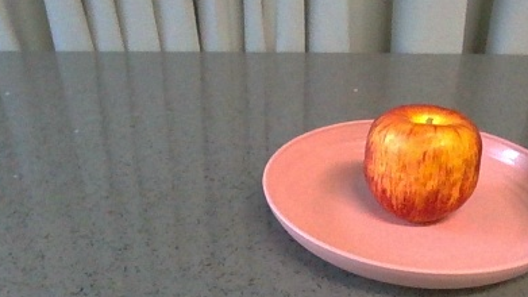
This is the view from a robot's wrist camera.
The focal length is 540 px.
> Judging from the image, how far is the round red-and-yellow apple located at (x=421, y=151) from the plate located at (x=517, y=219) (inches)? Format: JSON
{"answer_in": 3.4}
> How wide is the round red-and-yellow apple where the fingers would close on it (inches)? Format: JSON
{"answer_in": 2.5}
> How far off is the plate located at (x=517, y=219) from whoever took this picture (inches)? Format: JSON
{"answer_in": 13.0}
